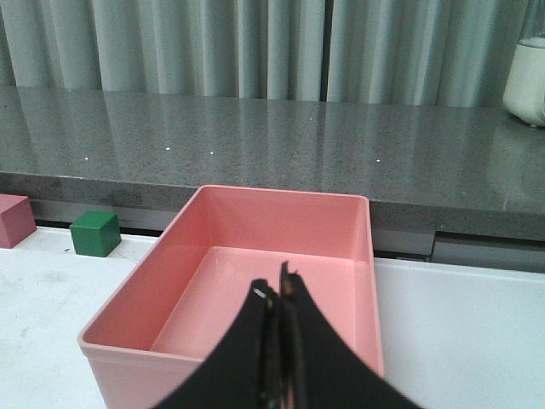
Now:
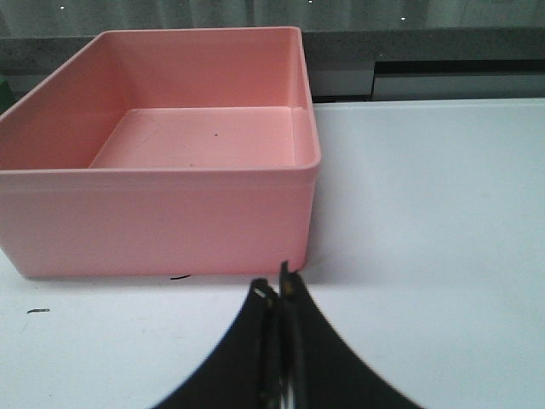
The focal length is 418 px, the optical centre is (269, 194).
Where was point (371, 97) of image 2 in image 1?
[431, 258]
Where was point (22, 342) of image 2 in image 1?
out of view
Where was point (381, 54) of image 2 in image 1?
[442, 226]
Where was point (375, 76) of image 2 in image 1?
[436, 240]
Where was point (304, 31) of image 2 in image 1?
[371, 200]
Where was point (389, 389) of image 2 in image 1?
on the gripper
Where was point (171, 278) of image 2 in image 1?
out of view
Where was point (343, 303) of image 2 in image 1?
out of view
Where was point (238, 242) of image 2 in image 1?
out of view
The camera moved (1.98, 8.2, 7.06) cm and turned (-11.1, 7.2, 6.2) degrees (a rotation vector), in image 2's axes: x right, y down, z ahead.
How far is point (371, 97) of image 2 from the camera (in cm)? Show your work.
Match in image 1: (431, 258)
Lens distortion: small
With the camera's turn undone = (431, 258) rotated by (11.1, -7.2, -6.2) degrees = (374, 161)
Shift in y = 161 − 97 = 64 px
Pixels from centre = 161 − 194 = -33 px
Depth = (focal length × move down − pixels from centre × move ahead) / shift = (418 × 8.2 − (-33) × 7.06) / 64 = (3427.6 − (-232.98)) / 64 = 3660.58 / 64 = 57.2 cm
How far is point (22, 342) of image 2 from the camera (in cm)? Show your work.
Match in image 1: out of view, so can't triangulate
Depth ≈ 27.7 cm
